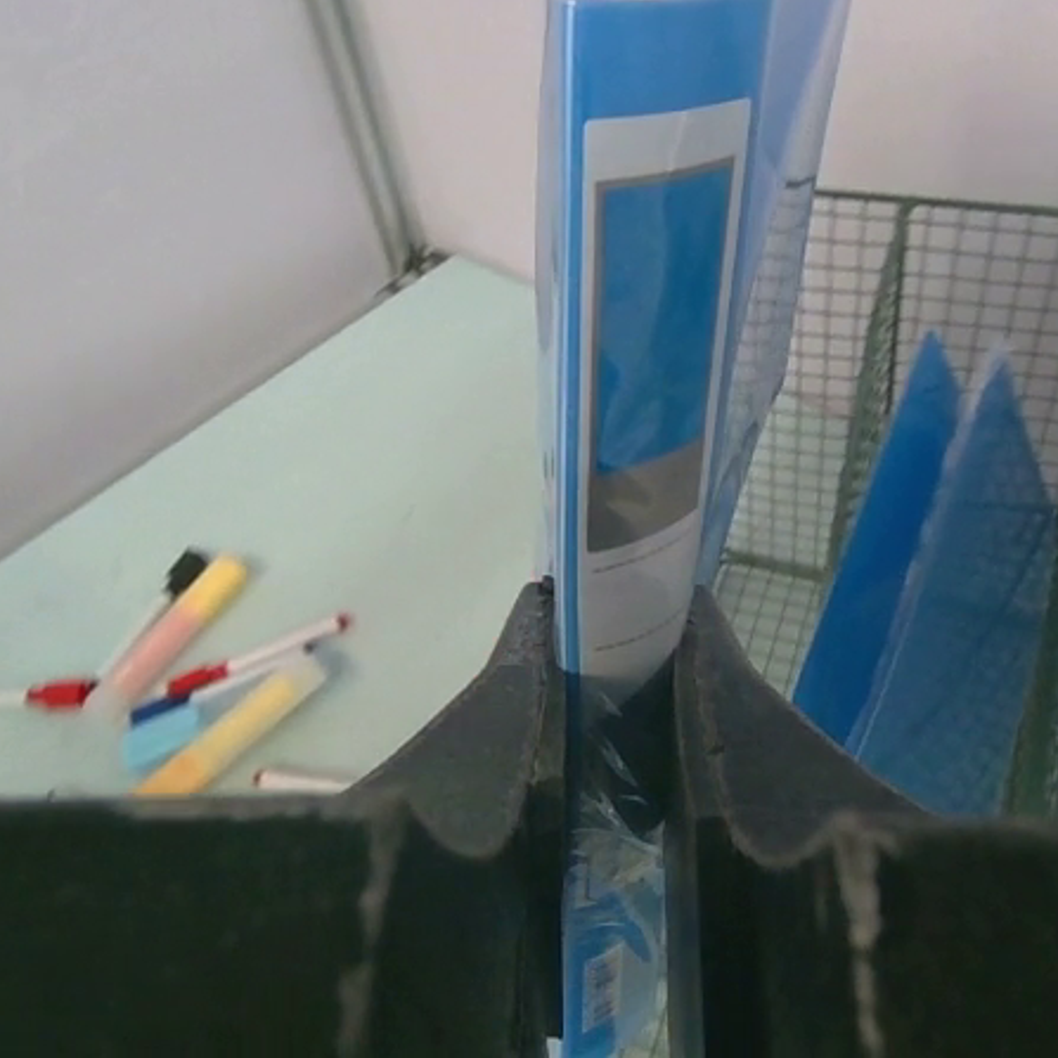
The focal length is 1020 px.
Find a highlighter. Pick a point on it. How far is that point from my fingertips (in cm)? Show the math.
Where the fingertips would meet: at (622, 606), depth ≈ 14.9 cm
Highlighter: at (209, 595), depth ≈ 62.0 cm
Forward = object depth - fingertip depth = 62.0 - 14.9 = 47.1 cm
Right of the fingertips ≈ -25.7 cm
Down from the fingertips ≈ 4.7 cm
Straight-line distance = √(forward² + right² + down²) = √(47.1² + (-25.7)² + 4.7²) = 53.9 cm
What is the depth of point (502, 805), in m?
0.075
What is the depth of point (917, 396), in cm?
38.6
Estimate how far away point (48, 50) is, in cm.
64.9
